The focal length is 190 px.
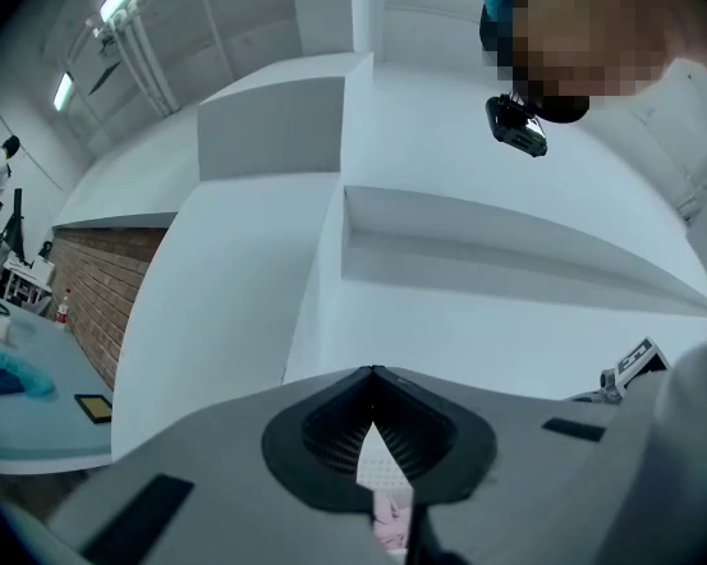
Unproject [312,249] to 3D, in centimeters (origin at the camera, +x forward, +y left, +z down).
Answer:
(28.8, 6.2, -4.9)

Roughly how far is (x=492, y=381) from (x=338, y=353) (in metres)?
0.362

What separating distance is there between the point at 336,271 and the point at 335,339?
0.152 meters

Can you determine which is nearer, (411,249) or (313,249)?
(313,249)

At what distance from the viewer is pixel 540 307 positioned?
15.69 inches

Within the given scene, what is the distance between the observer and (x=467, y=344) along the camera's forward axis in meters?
0.393

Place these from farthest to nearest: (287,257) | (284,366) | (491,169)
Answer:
(491,169)
(287,257)
(284,366)

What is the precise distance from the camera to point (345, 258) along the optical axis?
49.2 centimetres

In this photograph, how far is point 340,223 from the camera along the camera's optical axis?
40.5cm

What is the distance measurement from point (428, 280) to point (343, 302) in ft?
0.713

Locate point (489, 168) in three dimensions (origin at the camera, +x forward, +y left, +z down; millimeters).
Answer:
(382, -347, -295)

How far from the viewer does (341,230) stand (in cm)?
42.8

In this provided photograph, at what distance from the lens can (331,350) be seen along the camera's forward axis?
0.413m

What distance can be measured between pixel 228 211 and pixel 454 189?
1.561 ft

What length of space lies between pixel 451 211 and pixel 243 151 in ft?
1.637

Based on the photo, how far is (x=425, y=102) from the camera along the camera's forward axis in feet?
1.755

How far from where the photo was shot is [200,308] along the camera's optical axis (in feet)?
0.878

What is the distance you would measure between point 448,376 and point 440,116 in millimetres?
792

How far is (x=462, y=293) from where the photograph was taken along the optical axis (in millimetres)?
438

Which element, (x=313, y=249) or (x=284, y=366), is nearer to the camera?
(x=284, y=366)

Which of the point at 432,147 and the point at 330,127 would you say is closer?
the point at 330,127

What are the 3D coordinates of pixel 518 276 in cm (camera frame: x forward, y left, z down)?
(43.7, -46.3, -1.2)

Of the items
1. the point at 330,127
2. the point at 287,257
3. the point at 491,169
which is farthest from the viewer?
the point at 491,169
